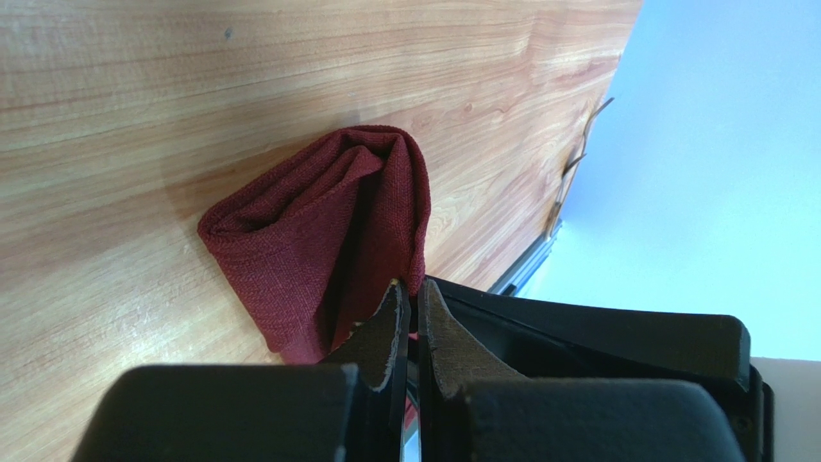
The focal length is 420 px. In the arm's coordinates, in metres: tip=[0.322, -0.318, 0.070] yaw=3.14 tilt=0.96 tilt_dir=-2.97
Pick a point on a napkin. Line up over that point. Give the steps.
Napkin: at (317, 216)
Spot straight below the gripper: (342, 247)
Gap right in the image ~ -0.007 m
Gap up in the image ~ 0.019 m
Image right, in the arm's axes = (cos(yaw), sin(yaw)) = (cos(3.14), sin(3.14)) = (-1.000, 0.002)
Image up, in the arm's axes = (-sin(yaw), cos(yaw)) = (-0.002, -1.000)
Move = gap right * image right + gap up * image up = -0.007 * (-1.000, 0.002) + 0.019 * (-0.002, -1.000) = (0.007, -0.019) m
Target = tip + move = (0.322, -0.318) + (0.007, -0.019) = (0.329, -0.337) m
Length of the move = sqrt(0.007**2 + (-0.019)**2) = 0.02025 m
Lined up to begin with (within 0.02 m)? 0.02025 >= 0.02, so no
